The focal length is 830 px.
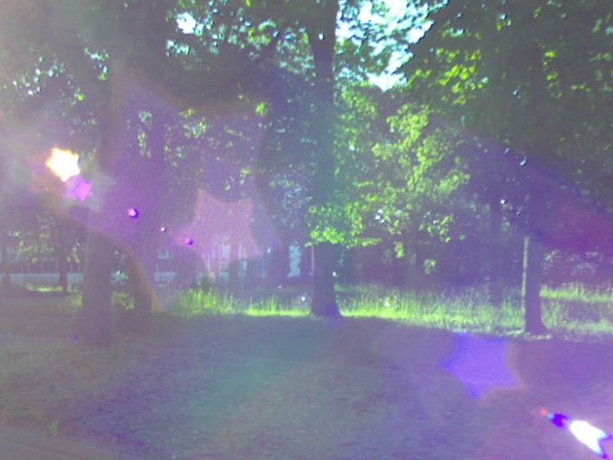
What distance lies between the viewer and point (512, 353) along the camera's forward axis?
12.5 meters

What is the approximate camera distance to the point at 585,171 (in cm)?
966

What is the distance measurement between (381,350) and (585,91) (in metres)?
6.60

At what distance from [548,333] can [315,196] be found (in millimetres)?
6376

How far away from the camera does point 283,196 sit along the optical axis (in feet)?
56.7

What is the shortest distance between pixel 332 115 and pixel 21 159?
23.1 ft

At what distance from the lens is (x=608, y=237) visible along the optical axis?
123ft

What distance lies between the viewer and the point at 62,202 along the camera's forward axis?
20751 millimetres

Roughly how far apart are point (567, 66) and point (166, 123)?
4363mm

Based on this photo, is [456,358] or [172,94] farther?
[456,358]

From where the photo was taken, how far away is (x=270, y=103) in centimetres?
1537

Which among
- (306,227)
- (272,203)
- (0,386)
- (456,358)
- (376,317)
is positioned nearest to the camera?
(0,386)

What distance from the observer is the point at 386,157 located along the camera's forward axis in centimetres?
3547

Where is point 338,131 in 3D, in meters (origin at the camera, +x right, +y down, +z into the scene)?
(0.57, -1.82, 15.95)

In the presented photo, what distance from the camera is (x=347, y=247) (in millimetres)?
20010

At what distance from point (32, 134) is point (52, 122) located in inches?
20.1

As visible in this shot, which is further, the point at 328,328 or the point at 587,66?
the point at 328,328

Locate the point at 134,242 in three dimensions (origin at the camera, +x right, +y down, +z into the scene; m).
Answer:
(-4.53, 0.32, 21.51)

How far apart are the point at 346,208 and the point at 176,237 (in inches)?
168

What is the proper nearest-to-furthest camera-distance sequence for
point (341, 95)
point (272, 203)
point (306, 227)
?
point (341, 95) < point (272, 203) < point (306, 227)

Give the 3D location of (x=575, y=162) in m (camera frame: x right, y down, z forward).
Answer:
(2.77, -0.68, 8.93)

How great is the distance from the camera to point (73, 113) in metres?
19.4

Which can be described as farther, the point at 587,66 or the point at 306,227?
the point at 306,227
